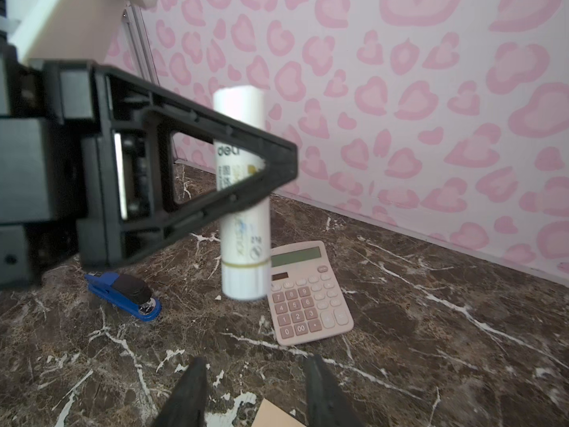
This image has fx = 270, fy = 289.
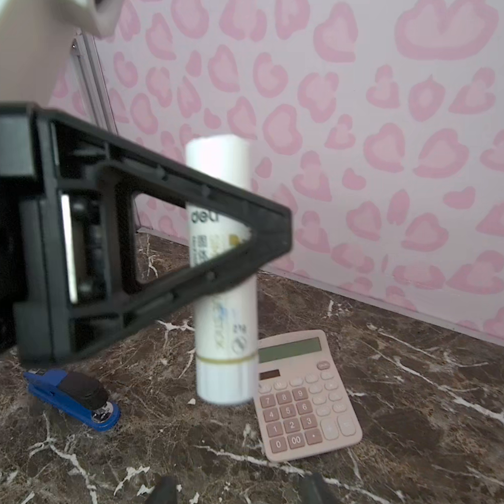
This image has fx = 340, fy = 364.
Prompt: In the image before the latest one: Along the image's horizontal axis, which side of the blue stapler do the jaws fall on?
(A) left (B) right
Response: B

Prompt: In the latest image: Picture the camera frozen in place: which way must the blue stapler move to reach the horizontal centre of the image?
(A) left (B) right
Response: B

